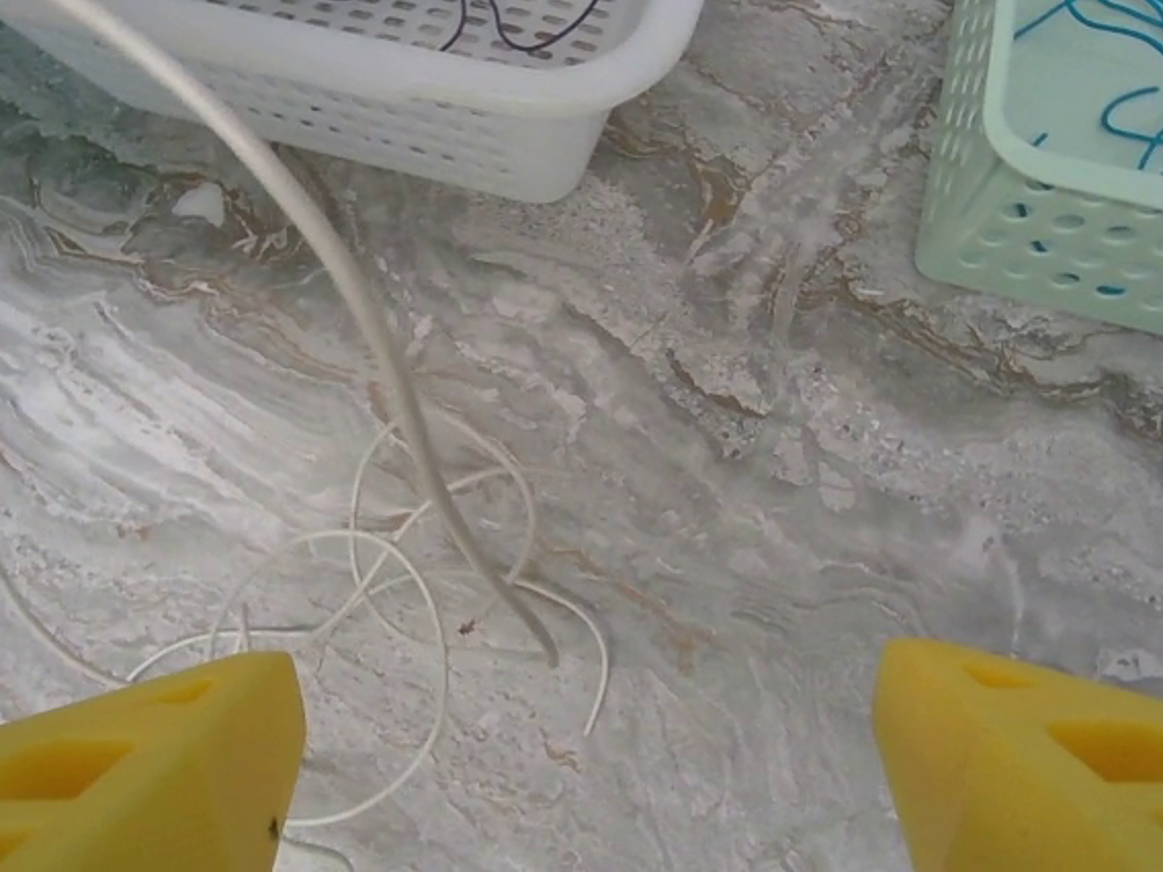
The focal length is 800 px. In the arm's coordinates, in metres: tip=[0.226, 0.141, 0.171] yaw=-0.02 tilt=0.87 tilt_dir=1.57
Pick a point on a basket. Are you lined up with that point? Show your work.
Basket: pixel (1055, 226)
Where the gripper would land if it went straight down: (601, 720)
Offset right in the image ~ 0.138 m
Offset up in the image ~ 0.131 m
Image right, in the arm's axes = (cos(yaw), sin(yaw)) = (cos(-0.02), sin(-0.02)) = (1.000, -0.020)
Image up, in the arm's axes = (-sin(yaw), cos(yaw)) = (0.020, 1.000)
Move = offset right * image right + offset up * image up = 0.138 * (1.000, -0.020) + 0.131 * (0.020, 1.000) = (0.141, 0.128) m
Goal = tip + move = (0.226, 0.141) + (0.141, 0.128) = (0.367, 0.269) m
Length of the move = sqrt(0.141**2 + 0.128**2) = 0.190 m
Lined up (within 0.02 m)? 0.190 >= 0.02, so no
